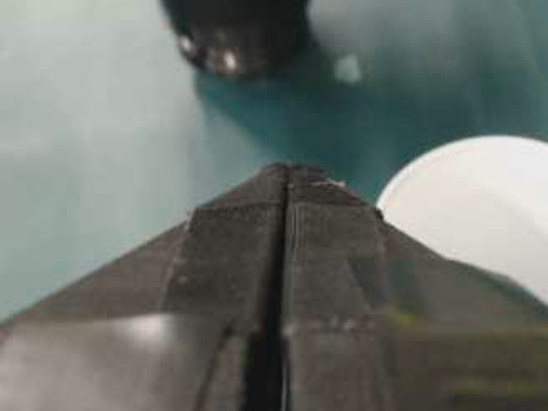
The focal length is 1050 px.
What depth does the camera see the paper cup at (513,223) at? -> About 37.2 cm.
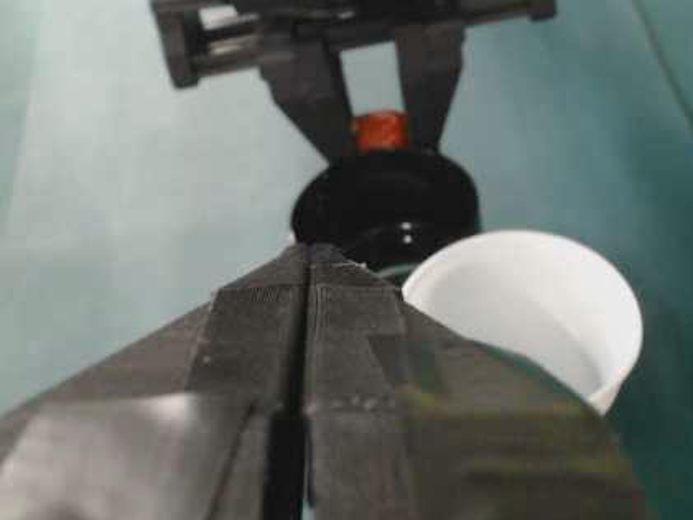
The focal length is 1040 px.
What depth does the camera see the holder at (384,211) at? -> About 44.0 cm.
